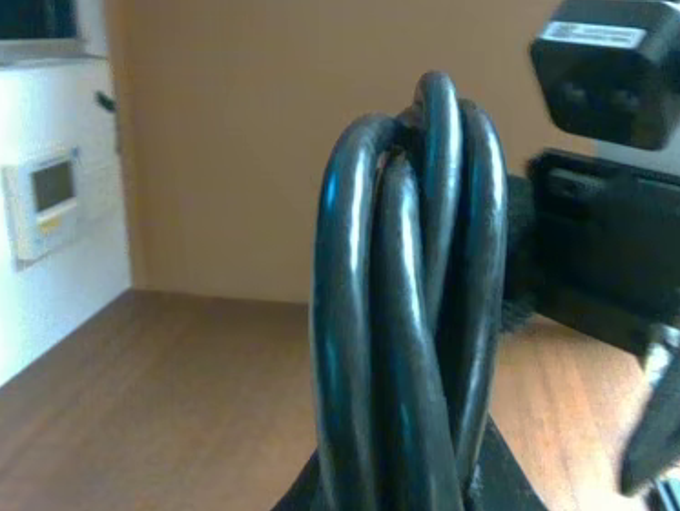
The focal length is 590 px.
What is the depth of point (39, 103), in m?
0.740
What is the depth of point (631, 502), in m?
0.588
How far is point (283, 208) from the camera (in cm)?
93.2
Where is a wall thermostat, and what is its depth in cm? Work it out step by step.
Location: (44, 187)
Edges: (40, 156), (53, 249)
Apparent size = sqrt((53 - 40)**2 + (249 - 156)**2) = 94 px
Actual size ~ 12.0 cm
Distance = focal length * actual size / apparent size = 590 * 12.0 / 94 = 75.3 cm
